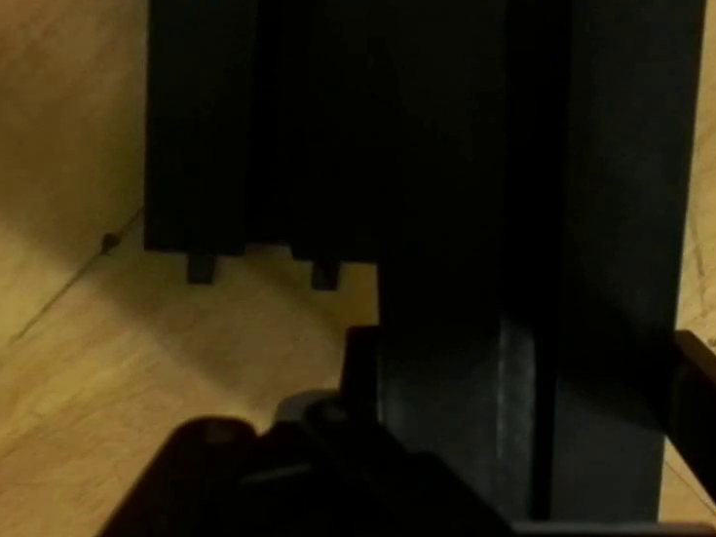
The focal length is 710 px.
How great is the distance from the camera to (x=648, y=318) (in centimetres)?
14.5

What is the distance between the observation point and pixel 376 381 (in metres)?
0.137

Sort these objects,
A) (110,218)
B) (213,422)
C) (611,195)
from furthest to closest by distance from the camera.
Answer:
(110,218) → (611,195) → (213,422)

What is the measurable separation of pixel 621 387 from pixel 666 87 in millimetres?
62

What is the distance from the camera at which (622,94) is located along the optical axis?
0.131 m

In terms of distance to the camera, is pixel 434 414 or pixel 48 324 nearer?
pixel 434 414

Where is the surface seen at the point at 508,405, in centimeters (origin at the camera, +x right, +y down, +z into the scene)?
(3.5, 3.1, 16.2)

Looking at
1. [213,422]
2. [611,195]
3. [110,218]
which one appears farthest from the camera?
[110,218]

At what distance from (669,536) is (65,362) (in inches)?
6.77

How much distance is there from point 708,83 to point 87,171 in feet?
0.598

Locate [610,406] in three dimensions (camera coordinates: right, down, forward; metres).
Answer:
(0.054, 0.030, 0.151)

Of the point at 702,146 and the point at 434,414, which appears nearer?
the point at 434,414

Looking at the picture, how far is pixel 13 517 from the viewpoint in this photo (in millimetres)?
222

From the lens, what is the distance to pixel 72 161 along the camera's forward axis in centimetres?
19.4

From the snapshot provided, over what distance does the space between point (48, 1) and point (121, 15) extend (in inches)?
0.68

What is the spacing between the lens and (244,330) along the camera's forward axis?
0.217m

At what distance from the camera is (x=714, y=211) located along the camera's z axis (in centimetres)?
22.9

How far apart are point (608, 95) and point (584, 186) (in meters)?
0.017

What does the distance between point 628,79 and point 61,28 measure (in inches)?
5.43

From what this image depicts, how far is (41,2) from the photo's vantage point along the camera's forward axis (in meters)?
0.181

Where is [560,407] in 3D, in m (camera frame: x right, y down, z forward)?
(0.043, 0.030, 0.151)

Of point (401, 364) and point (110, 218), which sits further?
point (110, 218)

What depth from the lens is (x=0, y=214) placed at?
19.5 cm
